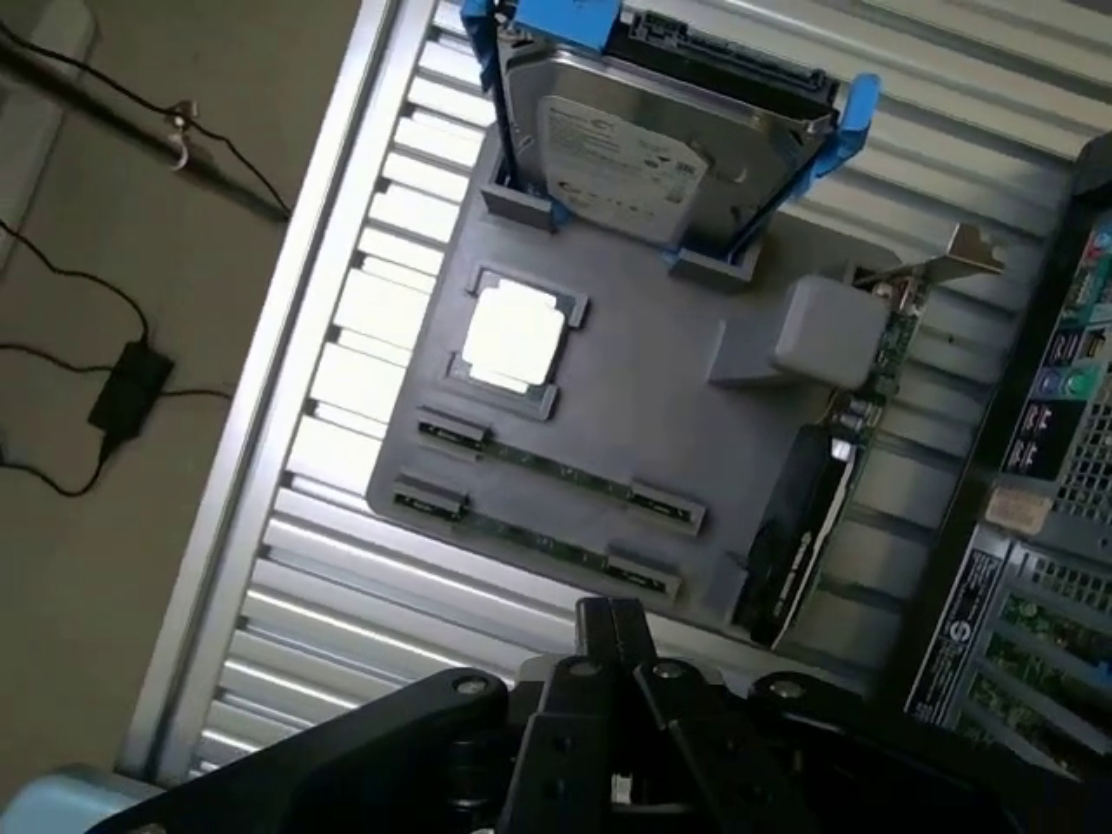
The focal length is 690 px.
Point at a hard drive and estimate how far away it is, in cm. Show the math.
Pixel: (673, 138)
Edge pixels: (501, 75), (800, 179)
Size in pixels = √((800 − 501)² + (179 − 75)²) = 317 px
Actual size ≈ 10.0 cm
Distance from the camera = focal length × actual size ÷ size in pixels = 690 × 10.0 ÷ 317 = 21.8 cm
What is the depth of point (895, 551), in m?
0.35
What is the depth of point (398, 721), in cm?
9.3
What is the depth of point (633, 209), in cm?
29.1
